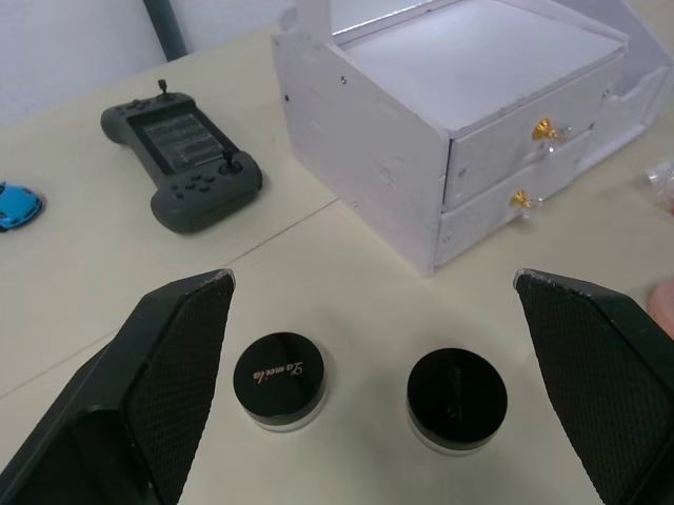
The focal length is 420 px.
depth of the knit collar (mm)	Not in this picture.
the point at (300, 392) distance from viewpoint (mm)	233
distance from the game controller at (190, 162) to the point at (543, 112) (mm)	275
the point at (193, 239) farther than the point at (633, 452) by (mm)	285
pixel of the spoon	Spoon not visible.
